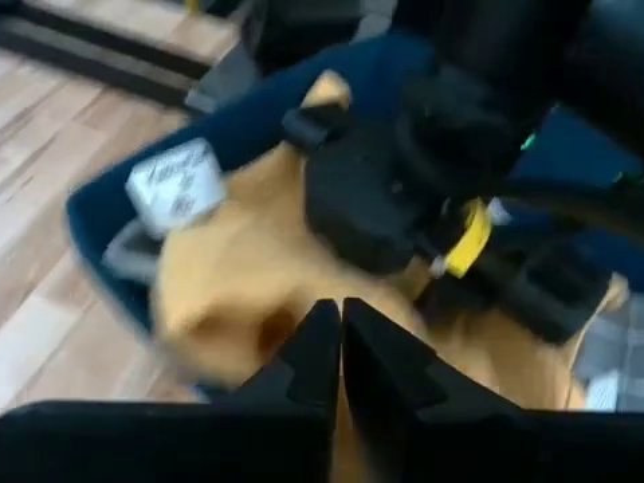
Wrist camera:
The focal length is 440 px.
- how far apart point [639, 150] and point [79, 271]
Use centimetres.
- About 35.4 cm
- how far apart point [132, 348] and point [184, 189]
Use centimetres.
- About 15.2 cm
- how far apart point [121, 330] and point [254, 303]
Use centimetres.
- About 18.7 cm
